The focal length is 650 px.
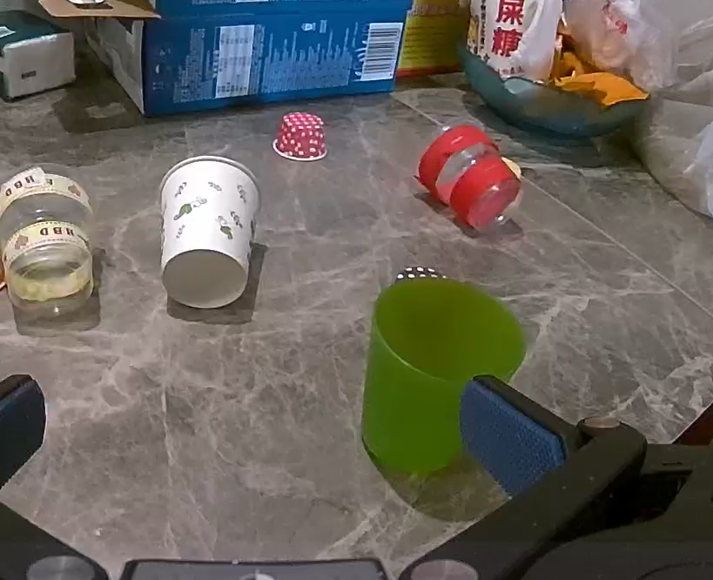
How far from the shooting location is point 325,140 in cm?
60.4

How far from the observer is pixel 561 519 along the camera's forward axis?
7.5 centimetres

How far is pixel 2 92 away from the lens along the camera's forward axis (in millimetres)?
573

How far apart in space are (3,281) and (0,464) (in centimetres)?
30.5

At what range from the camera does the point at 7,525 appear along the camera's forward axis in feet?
0.210

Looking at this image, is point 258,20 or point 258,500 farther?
point 258,20

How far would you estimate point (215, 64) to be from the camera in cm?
58.8

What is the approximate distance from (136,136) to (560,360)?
16.01 inches

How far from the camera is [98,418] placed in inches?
12.22

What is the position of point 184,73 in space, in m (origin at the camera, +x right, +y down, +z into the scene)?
(-0.160, -0.204, 0.574)

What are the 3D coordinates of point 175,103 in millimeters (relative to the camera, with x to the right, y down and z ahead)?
(-172, -180, 590)

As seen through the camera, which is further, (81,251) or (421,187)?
(421,187)

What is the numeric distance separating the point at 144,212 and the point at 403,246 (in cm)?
19.4

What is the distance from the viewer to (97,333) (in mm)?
357

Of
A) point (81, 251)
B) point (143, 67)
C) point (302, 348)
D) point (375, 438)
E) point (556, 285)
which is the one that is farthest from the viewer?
point (143, 67)

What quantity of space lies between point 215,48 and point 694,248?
50.0 centimetres

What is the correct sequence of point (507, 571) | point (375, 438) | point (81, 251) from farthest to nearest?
1. point (81, 251)
2. point (375, 438)
3. point (507, 571)

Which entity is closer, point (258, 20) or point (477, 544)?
point (477, 544)

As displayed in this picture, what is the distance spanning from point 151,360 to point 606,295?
338 mm

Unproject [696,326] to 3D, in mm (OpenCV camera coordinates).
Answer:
(273, 33, 469)

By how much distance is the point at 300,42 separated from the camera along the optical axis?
0.625 meters

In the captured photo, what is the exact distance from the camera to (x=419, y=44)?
762 mm

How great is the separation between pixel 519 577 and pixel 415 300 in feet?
0.813
